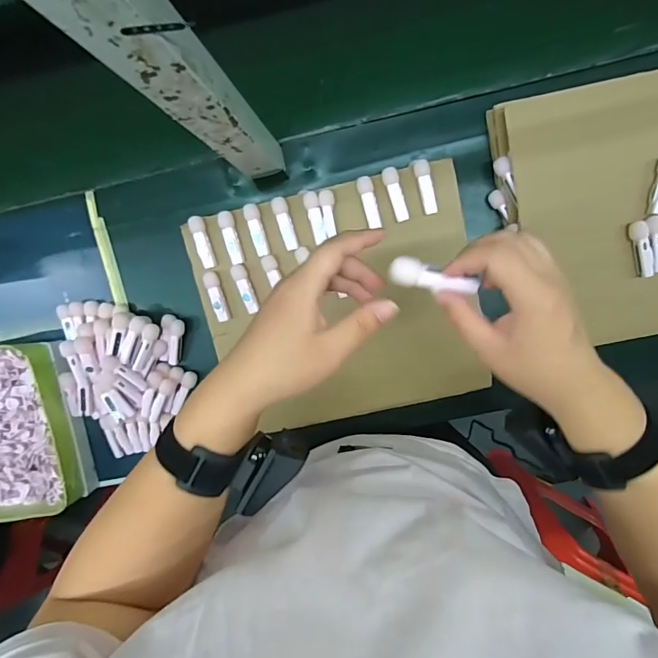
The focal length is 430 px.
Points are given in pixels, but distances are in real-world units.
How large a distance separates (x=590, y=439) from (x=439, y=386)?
0.291m

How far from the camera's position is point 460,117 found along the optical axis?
53.2cm

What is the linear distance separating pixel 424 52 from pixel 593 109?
213mm

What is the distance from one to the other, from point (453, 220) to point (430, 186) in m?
0.050

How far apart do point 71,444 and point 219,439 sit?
441 millimetres

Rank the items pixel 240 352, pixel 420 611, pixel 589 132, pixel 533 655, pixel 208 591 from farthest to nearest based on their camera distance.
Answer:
pixel 589 132 → pixel 240 352 → pixel 208 591 → pixel 420 611 → pixel 533 655

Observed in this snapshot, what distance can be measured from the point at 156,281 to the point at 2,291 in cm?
21.6

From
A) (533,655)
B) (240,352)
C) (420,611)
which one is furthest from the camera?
(240,352)

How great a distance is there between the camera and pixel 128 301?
0.618m

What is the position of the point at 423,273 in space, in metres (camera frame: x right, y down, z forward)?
(0.067, -0.039, 0.299)

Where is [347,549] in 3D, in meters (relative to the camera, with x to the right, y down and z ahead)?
(0.012, 0.129, 0.252)

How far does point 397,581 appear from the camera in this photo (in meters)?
0.233

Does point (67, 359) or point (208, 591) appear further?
point (67, 359)

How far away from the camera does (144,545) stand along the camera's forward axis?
301 millimetres

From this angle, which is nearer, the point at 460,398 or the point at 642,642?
the point at 642,642

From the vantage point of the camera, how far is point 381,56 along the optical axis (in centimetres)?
53.3

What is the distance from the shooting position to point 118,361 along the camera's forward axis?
584 mm

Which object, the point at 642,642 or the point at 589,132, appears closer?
the point at 642,642

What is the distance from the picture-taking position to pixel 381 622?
21.1 cm

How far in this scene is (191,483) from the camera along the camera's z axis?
300 millimetres

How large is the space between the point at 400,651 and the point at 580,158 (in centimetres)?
52.2

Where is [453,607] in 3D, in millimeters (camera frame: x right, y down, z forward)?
(64, 142, 216)

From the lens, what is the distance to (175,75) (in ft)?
0.938
